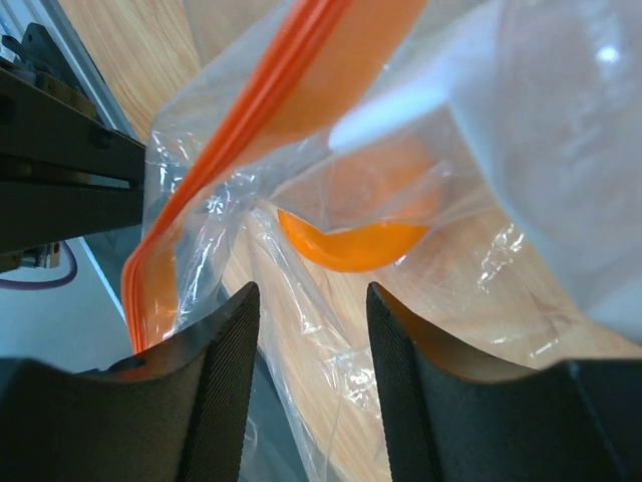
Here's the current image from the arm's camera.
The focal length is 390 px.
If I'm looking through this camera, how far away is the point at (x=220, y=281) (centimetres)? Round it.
32 cm.
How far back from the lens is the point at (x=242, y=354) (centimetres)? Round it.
11 cm.
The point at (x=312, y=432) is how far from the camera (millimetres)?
311 mm.
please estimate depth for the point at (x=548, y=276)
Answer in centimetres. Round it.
21 cm.
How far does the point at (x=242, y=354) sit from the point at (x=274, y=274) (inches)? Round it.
7 in.
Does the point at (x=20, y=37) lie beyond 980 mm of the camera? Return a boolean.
False
